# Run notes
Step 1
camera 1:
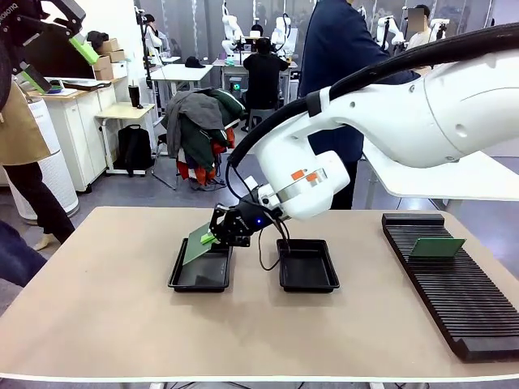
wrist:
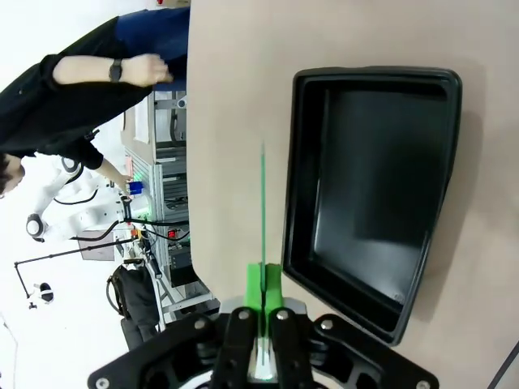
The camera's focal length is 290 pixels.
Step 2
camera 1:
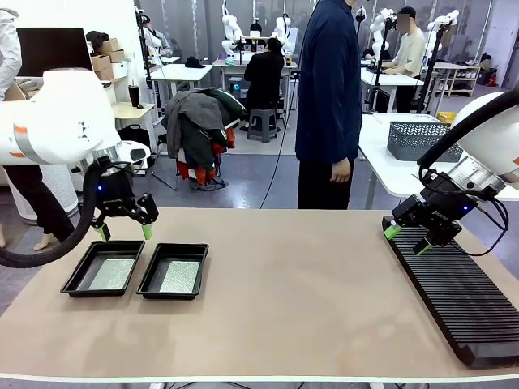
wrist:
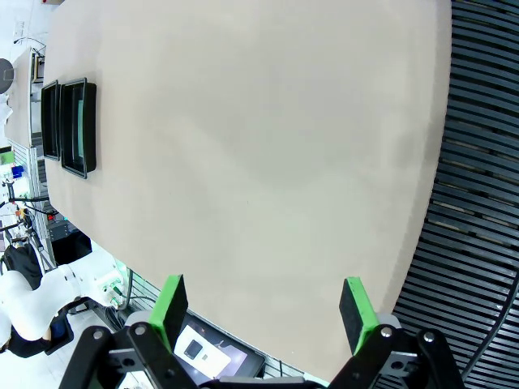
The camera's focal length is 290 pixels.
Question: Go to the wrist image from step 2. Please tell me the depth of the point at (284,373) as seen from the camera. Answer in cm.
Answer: About 54.6 cm

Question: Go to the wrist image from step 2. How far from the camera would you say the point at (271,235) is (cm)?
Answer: About 31.0 cm

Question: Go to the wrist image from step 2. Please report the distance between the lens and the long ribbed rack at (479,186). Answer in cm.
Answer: About 17.0 cm

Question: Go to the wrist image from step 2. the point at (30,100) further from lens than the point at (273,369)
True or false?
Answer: True

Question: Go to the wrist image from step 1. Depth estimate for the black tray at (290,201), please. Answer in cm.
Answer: About 25.8 cm

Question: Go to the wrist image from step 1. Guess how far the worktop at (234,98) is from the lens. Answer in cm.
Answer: About 36.8 cm

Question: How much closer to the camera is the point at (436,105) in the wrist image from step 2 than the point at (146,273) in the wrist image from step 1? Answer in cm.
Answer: 143.2 cm

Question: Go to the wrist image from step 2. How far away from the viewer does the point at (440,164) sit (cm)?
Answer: About 18.5 cm

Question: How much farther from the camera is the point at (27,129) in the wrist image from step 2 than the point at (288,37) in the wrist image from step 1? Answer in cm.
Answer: 96.8 cm

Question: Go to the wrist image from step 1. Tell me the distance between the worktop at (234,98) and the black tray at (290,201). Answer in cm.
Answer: About 18.6 cm

